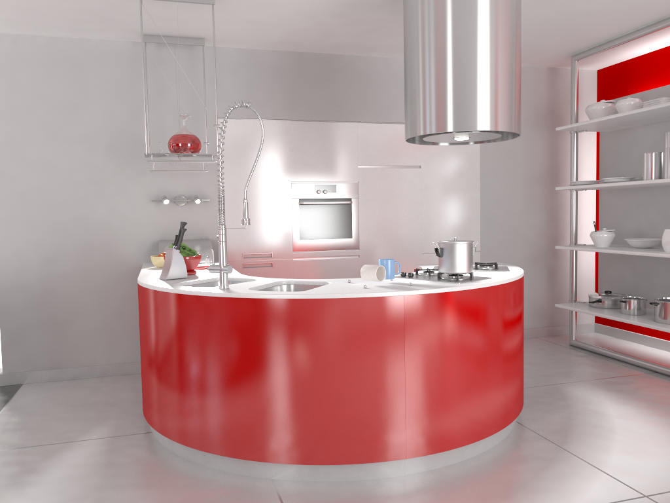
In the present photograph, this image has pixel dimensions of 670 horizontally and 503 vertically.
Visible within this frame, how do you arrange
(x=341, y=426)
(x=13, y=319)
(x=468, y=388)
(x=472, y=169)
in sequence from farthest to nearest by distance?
(x=472, y=169) → (x=13, y=319) → (x=468, y=388) → (x=341, y=426)

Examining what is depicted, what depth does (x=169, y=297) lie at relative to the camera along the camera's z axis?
2910 mm

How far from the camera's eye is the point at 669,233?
4083mm

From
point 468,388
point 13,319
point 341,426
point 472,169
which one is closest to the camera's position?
point 341,426

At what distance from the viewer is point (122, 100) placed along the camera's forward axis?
4494mm

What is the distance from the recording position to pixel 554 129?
561 cm

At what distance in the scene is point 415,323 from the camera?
105 inches

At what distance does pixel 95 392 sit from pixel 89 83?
231 cm

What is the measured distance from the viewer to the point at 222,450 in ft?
9.09

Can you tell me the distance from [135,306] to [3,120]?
168 cm

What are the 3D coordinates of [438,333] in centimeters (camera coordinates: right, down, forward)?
(49, 38, 272)

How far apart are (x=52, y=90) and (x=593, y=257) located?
509 centimetres

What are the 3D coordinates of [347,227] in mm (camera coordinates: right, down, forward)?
(112, -209, 5072)

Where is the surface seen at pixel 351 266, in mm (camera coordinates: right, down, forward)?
(141, 135, 5101)

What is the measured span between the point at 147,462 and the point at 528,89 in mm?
4594

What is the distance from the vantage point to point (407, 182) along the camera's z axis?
5.21m

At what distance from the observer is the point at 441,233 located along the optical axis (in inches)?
210

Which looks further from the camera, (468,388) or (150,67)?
(150,67)

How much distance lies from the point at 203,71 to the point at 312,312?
2.65m

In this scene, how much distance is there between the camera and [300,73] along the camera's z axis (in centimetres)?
488

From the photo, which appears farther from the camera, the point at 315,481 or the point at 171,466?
the point at 171,466

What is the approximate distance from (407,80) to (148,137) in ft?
7.08
